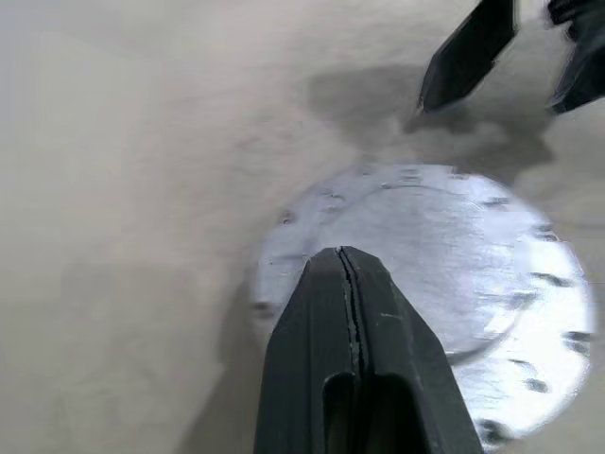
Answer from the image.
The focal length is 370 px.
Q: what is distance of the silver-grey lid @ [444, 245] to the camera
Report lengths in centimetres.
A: 11.0
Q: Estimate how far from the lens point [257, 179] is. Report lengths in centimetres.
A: 17.1
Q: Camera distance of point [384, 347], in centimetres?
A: 6.0
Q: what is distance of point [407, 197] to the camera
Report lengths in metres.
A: 0.123
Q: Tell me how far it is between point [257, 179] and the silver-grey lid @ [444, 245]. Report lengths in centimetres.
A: 9.2
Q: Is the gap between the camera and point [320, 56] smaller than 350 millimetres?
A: yes
